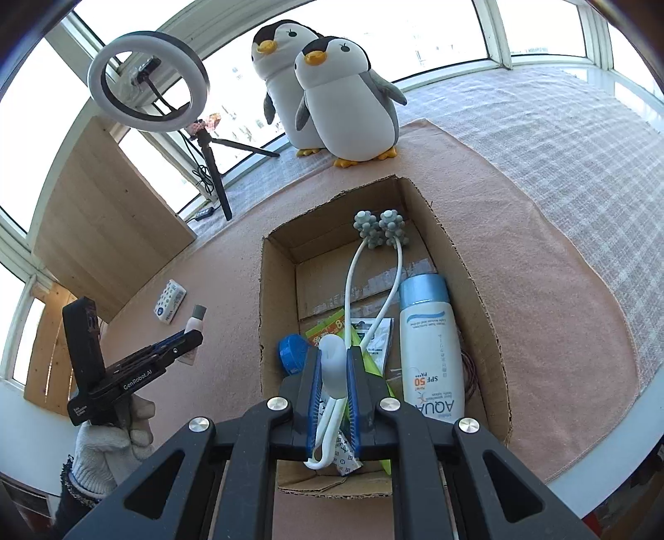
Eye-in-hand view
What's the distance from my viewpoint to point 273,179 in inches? 19.2
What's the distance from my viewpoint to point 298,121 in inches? 13.9
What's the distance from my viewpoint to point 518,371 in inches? 6.4
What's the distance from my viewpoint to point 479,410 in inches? 6.3
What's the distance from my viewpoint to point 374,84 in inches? 10.4
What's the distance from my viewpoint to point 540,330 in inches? 6.6
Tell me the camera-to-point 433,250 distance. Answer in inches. 9.0
